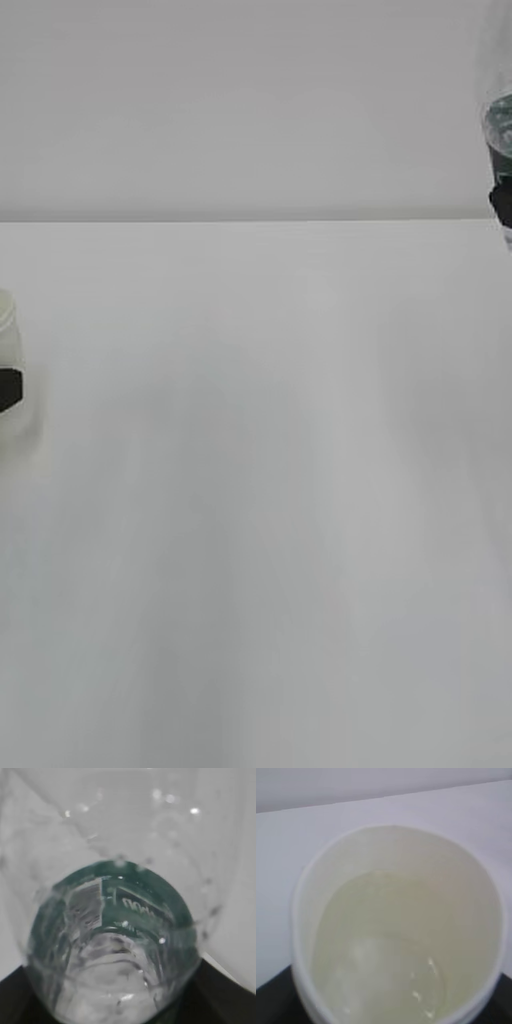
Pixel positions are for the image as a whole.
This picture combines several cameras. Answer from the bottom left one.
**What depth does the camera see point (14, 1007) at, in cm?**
Depth: 6.4 centimetres.

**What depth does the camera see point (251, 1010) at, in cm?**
Depth: 6.6 centimetres.

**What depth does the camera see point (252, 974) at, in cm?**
Depth: 48.4 centimetres.

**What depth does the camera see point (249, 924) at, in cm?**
Depth: 44.8 centimetres.

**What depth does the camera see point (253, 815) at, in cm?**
Depth: 37.7 centimetres.

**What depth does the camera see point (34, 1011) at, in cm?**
Depth: 7.4 centimetres.

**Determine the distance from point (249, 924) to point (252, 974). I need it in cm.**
Straight line: 10.0 centimetres.

